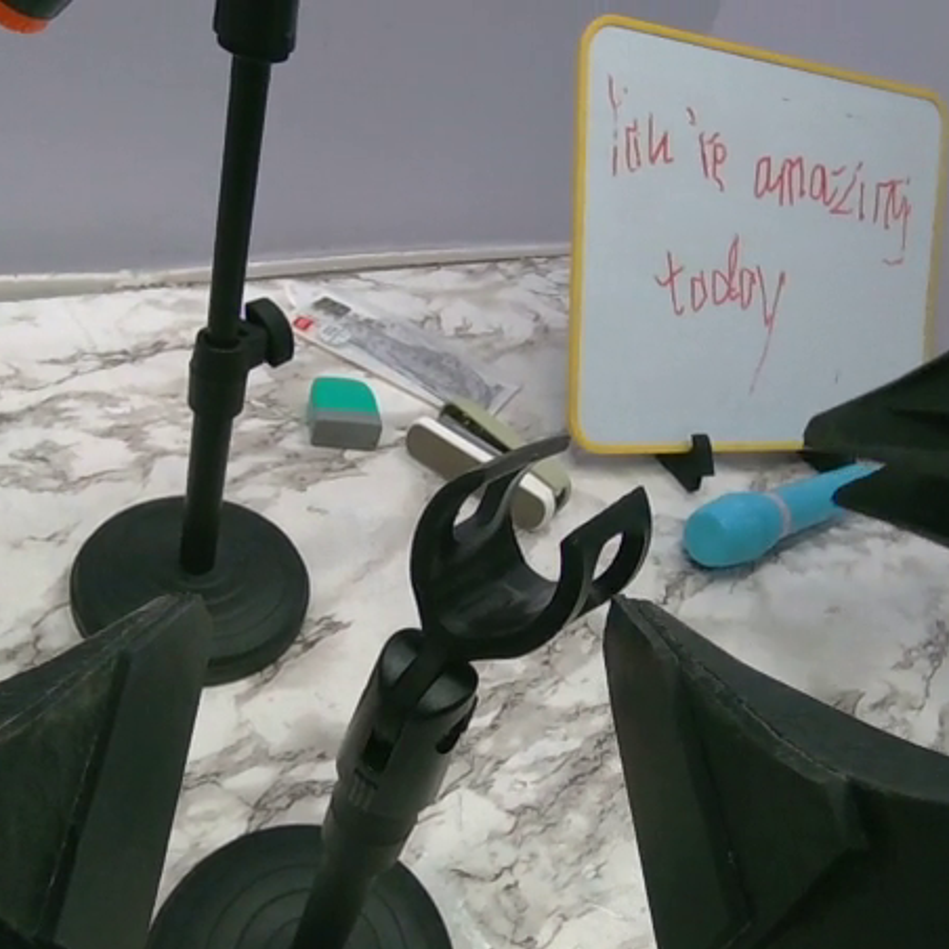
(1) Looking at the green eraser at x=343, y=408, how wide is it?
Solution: 5 cm
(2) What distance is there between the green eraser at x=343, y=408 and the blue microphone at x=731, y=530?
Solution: 25 cm
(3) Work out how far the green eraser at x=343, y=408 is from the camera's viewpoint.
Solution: 52 cm
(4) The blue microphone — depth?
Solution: 50 cm
